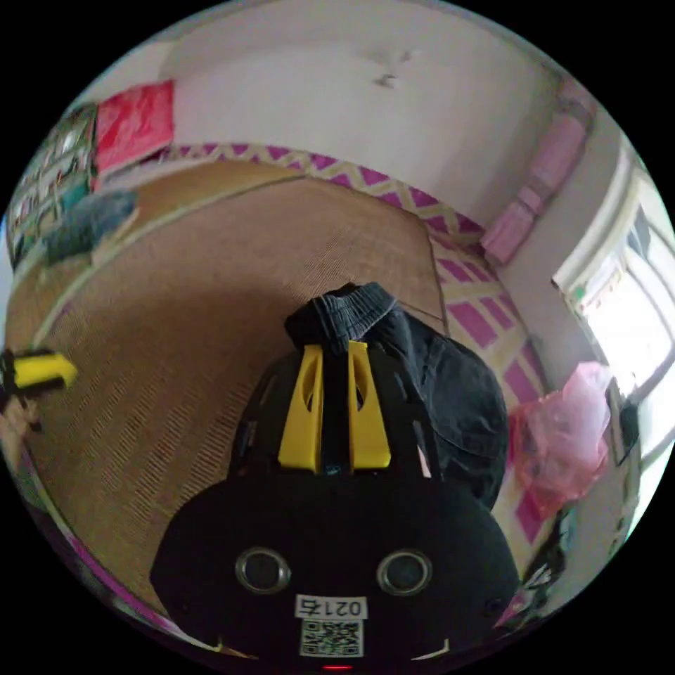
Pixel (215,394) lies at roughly 26.0 centimeters from the camera.
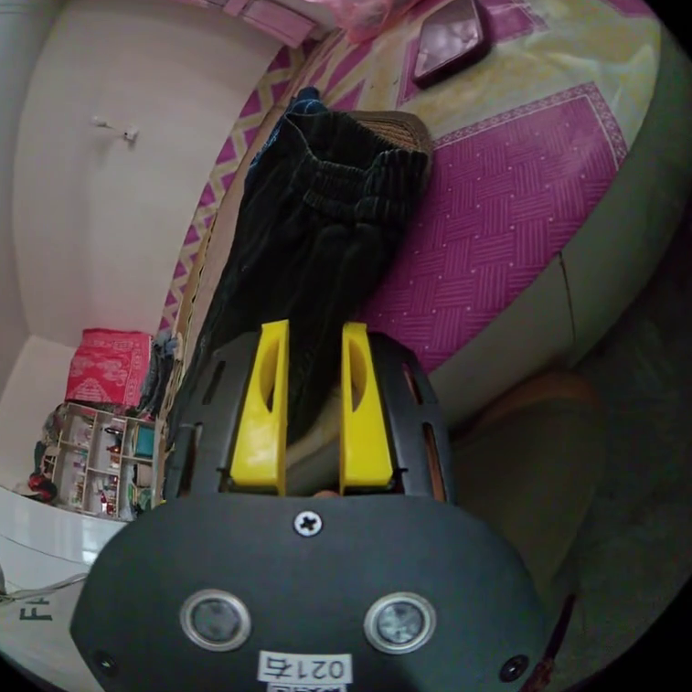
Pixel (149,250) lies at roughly 204.2 centimeters from the camera.
